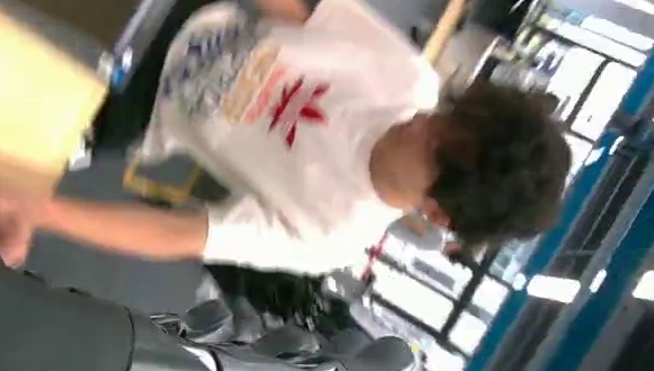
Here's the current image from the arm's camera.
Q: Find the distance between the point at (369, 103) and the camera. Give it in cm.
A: 82.9
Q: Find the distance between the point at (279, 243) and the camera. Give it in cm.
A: 77.9
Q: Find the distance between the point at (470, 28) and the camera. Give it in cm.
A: 297.6
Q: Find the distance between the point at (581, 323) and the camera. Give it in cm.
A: 371.5
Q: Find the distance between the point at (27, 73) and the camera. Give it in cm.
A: 46.8
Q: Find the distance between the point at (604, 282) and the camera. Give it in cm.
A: 371.0
